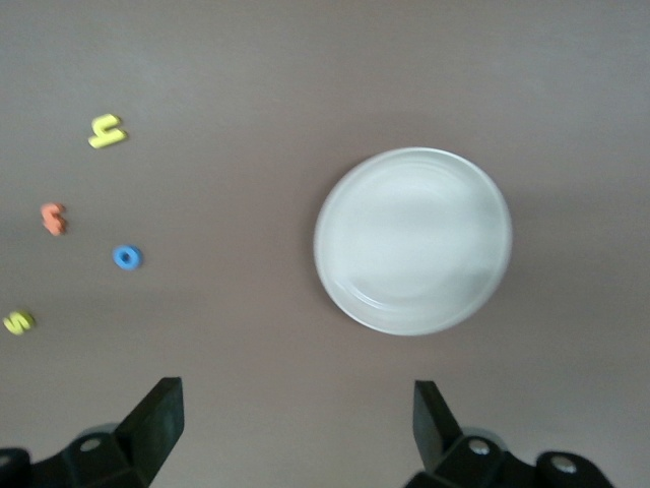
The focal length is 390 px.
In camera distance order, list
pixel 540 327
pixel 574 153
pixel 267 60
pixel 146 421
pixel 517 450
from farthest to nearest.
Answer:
pixel 517 450 → pixel 540 327 → pixel 574 153 → pixel 267 60 → pixel 146 421

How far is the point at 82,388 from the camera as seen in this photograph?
18.19 inches

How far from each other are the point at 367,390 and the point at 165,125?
0.368m

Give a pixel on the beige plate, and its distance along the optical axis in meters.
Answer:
(413, 240), 0.418 meters

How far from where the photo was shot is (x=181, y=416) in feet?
0.485

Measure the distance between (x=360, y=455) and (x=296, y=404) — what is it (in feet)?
0.365

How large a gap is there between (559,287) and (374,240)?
219 mm

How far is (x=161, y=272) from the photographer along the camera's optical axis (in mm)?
426

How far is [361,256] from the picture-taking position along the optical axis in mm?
420

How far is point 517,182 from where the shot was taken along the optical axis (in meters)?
0.408

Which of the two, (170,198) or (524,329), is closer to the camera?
(170,198)

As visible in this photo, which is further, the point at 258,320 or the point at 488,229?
the point at 258,320

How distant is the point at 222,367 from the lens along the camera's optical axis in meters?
0.458

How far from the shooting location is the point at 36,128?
1.257 feet

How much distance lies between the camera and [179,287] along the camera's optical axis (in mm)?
431

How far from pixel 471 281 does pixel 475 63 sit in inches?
8.64

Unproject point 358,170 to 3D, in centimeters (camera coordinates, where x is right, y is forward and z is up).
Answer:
(3.0, 38.2, 7.3)

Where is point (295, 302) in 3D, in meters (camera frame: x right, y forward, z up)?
(-0.036, 0.438, -0.063)
